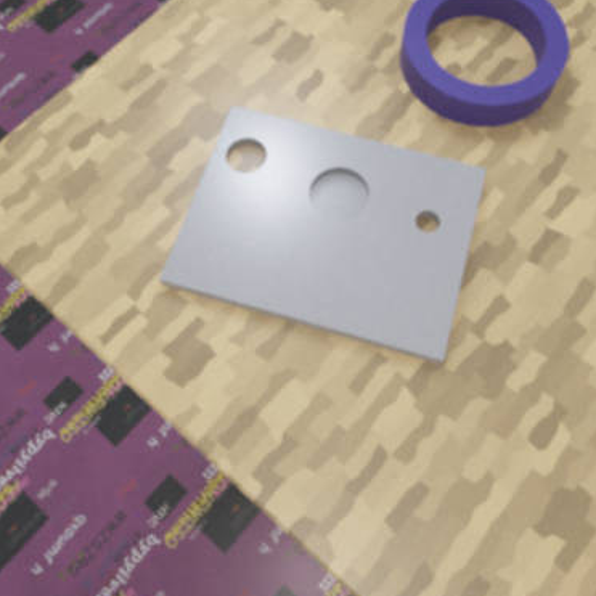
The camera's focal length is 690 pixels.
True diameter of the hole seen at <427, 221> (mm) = 14
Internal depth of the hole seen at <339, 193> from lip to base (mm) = 8
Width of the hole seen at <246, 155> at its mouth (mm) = 25
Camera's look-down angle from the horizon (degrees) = 71
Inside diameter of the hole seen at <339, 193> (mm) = 36
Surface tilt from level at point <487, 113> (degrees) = 89
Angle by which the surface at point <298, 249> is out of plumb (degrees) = 90
